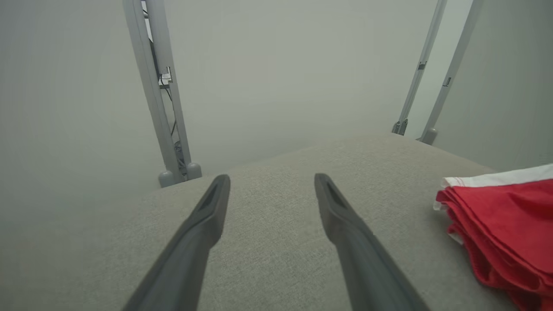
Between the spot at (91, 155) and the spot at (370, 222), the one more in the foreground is the spot at (370, 222).
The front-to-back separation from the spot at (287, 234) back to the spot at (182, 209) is 4.1 cm.
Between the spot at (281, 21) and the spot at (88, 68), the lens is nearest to the spot at (88, 68).
